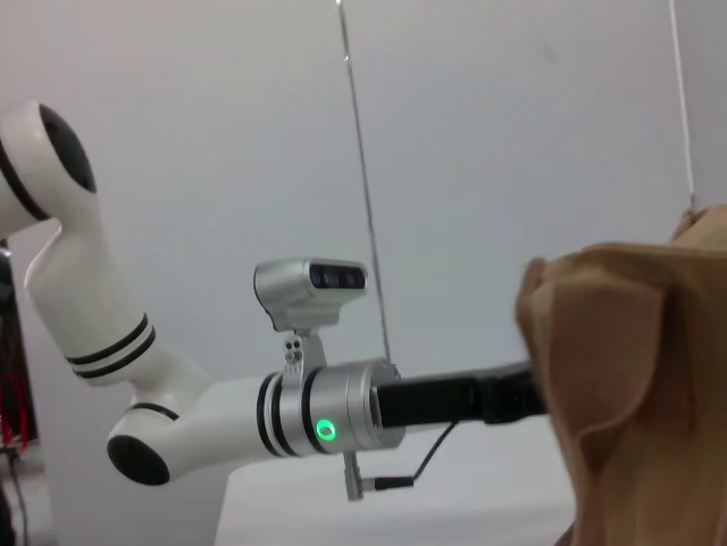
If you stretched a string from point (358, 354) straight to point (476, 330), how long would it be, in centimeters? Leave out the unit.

15.1

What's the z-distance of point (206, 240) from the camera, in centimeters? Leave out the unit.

78.0

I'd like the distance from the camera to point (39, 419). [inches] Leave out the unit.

30.4

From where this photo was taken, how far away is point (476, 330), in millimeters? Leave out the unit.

849

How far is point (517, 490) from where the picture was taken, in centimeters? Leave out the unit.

65.8

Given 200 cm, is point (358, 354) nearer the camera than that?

yep

